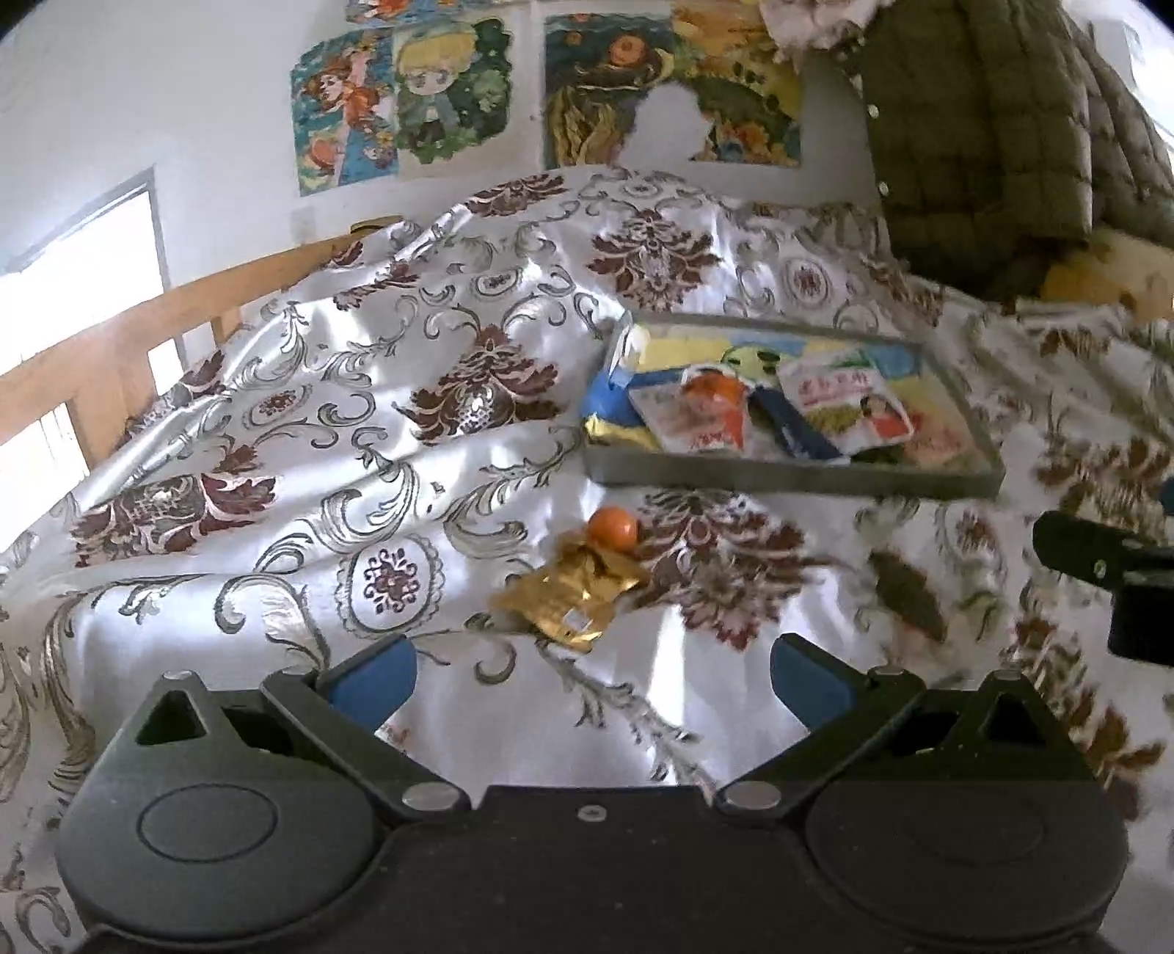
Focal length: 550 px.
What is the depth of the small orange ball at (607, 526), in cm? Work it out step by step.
Real span ≈ 3.6 cm
Endpoints: (587, 522), (640, 534)
Apparent span = √((640 - 587)² + (534 - 522)²) = 54 px
Depth = focal length · real span / apparent span = 550 · 3.6 / 54 = 36.7 cm
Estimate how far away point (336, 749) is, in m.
0.068
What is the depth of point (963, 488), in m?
0.367
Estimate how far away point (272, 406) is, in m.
0.435
